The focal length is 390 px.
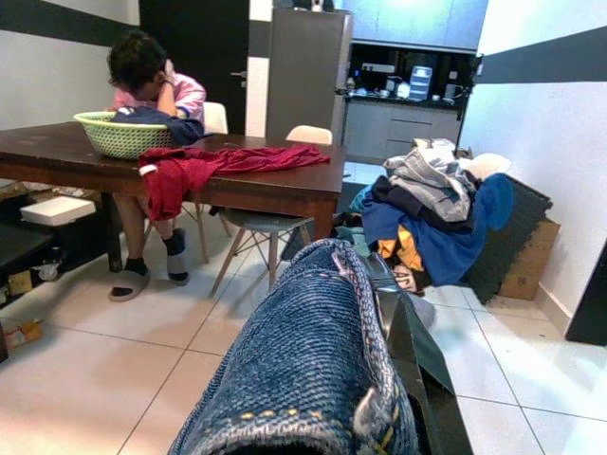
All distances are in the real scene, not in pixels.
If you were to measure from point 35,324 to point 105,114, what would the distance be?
74.0 centimetres

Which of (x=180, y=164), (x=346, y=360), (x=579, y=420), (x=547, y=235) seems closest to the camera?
(x=346, y=360)

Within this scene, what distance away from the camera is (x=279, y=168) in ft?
3.19

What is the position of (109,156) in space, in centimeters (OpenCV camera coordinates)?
(-47.9, -16.4, 95.2)

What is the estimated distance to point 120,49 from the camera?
1.31 metres

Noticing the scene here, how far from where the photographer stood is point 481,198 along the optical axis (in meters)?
0.92

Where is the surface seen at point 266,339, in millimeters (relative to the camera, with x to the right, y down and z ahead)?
(-6, 20, 67)

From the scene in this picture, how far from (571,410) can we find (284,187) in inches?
43.20

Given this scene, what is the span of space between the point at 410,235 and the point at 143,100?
108.9cm

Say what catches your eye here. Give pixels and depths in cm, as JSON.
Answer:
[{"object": "denim", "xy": [313, 380], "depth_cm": 6.0}, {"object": "person", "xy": [152, 80], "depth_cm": 137.6}]

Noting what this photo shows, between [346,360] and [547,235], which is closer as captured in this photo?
[346,360]

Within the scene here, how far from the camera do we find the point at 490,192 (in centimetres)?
91.4

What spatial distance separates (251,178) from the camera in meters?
0.88

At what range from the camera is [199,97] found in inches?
59.18

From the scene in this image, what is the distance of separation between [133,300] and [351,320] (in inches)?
61.84

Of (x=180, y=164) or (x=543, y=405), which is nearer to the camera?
(x=180, y=164)

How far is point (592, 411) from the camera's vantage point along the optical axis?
3.780 ft

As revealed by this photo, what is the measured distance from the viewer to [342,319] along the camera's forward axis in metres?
0.07
